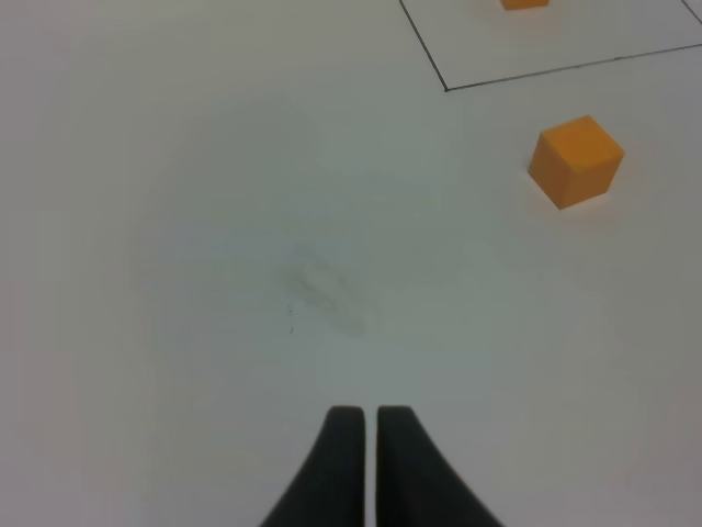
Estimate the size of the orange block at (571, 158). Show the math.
Physical size ≈ 5.3 cm
Opposite edges: (547, 131), (602, 192)
Size in the image = √((602 − 547)² + (192 − 131)²) = 82 px
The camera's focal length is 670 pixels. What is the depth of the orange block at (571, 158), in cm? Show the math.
Distance = focal length × physical size / size in the image = 670 × 5.3 / 82 = 43.3 cm
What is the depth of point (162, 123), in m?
0.47
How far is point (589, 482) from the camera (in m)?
0.32
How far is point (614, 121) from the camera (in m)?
0.46
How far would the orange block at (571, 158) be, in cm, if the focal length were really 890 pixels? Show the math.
Distance = focal length × physical size / size in the image = 890 × 5.3 / 82 = 57.5 cm
